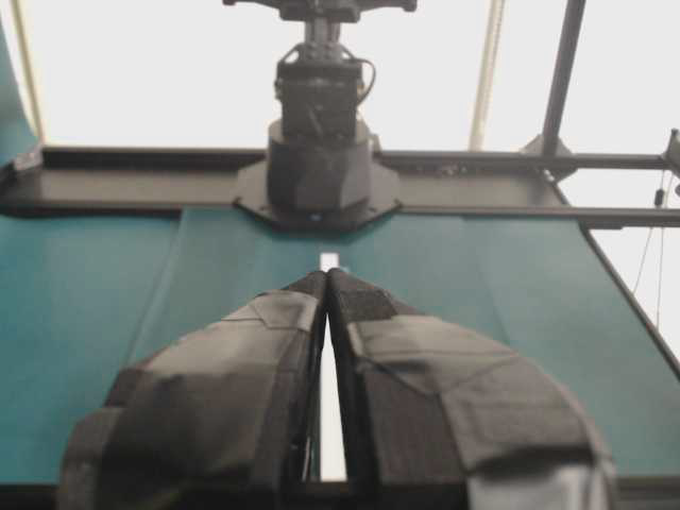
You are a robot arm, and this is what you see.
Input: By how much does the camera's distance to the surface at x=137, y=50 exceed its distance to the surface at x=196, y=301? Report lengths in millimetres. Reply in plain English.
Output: Depth-wise, the surface at x=137, y=50 exceeds the surface at x=196, y=301 by 514 mm.
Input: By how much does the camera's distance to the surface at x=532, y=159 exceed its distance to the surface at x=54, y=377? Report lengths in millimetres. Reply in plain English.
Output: Depth-wise, the surface at x=532, y=159 exceeds the surface at x=54, y=377 by 341 mm.
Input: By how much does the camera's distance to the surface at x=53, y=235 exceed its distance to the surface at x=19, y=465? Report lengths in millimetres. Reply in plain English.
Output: Depth-wise, the surface at x=53, y=235 exceeds the surface at x=19, y=465 by 274 mm.
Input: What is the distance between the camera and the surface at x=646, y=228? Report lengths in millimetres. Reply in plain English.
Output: The distance from the camera to the surface at x=646, y=228 comes out to 787 mm.
